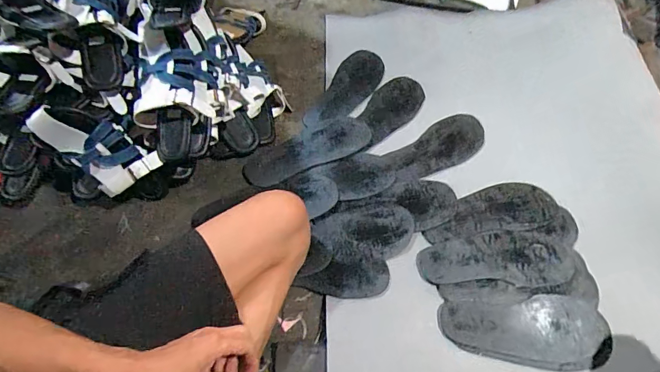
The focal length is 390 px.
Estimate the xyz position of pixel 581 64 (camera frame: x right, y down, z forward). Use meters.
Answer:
(0.567, -0.274, 0.880)

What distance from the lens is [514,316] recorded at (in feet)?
1.998

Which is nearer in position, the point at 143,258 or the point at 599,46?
the point at 143,258

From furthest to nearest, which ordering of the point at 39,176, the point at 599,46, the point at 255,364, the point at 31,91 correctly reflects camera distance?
the point at 599,46
the point at 39,176
the point at 31,91
the point at 255,364

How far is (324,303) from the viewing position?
2.067 ft

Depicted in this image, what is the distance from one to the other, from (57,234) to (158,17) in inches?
17.04

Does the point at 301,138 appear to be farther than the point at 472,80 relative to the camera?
No

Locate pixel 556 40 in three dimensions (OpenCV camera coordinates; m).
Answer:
(0.515, -0.331, 0.887)

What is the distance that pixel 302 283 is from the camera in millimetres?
648

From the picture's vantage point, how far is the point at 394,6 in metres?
0.999

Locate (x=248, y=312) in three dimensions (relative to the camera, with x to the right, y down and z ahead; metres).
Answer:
(-0.113, 0.174, 0.539)

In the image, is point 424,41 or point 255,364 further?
point 424,41

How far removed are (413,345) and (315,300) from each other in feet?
0.546

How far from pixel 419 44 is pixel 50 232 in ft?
2.953

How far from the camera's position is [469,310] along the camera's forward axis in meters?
0.613

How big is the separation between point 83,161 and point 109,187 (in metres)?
0.054

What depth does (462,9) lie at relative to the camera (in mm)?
981

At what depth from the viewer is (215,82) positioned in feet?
2.172

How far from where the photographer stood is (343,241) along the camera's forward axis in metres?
0.687

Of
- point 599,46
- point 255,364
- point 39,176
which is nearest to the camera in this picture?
point 255,364

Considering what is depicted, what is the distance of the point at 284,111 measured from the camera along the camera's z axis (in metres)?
0.812

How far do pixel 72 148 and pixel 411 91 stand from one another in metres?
0.632

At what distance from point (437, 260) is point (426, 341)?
137 millimetres
